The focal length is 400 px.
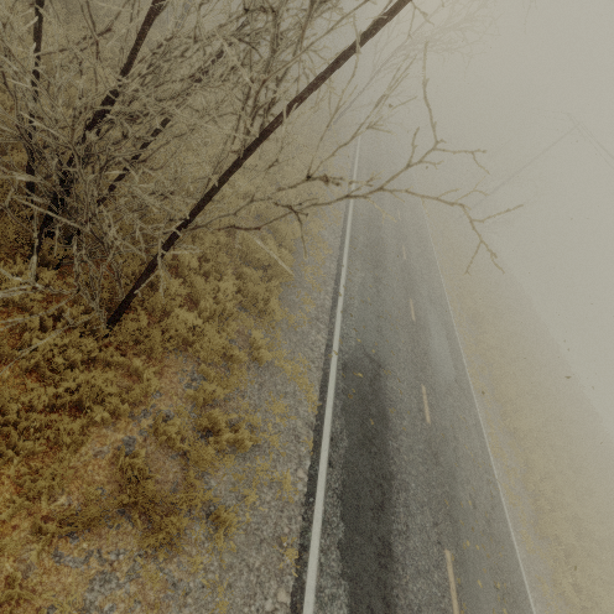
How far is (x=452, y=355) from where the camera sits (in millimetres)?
16328

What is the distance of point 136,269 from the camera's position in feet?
24.1

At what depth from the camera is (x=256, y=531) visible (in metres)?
6.01

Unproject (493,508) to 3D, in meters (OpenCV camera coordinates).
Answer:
(5.31, 5.75, 11.23)

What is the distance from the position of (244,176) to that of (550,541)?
15.6 meters

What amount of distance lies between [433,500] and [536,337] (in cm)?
3052

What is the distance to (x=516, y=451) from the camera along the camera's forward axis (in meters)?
15.5

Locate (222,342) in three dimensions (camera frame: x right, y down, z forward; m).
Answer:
(-1.51, 0.63, 6.98)

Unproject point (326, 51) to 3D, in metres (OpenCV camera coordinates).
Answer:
(1.09, -14.91, 23.86)

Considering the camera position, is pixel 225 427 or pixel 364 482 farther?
pixel 364 482

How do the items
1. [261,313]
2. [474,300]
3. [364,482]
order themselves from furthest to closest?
[474,300], [261,313], [364,482]

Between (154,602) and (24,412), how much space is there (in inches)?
110

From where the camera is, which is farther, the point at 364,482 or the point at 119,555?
the point at 364,482

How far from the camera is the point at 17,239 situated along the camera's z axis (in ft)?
19.0

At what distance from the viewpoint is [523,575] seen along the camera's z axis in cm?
1034

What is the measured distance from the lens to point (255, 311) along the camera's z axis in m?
8.84

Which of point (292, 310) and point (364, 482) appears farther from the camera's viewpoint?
point (292, 310)

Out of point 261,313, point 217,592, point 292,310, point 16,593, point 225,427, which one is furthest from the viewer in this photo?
point 292,310

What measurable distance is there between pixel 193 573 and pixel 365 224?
629 inches

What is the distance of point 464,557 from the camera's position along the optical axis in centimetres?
882
